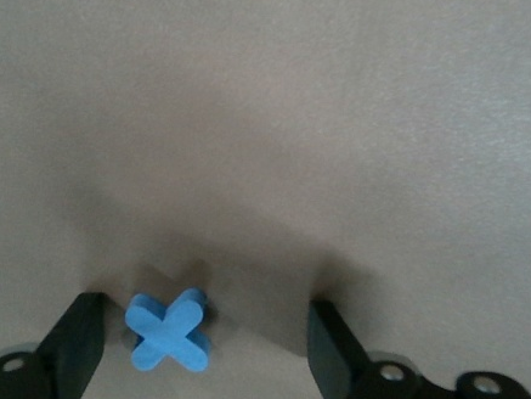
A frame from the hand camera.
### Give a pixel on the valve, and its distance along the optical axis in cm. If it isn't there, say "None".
None

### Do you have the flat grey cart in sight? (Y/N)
N.

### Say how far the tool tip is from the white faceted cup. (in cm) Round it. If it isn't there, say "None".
None

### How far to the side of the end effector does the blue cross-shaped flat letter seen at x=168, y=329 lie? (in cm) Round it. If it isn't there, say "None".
1 cm to the left.

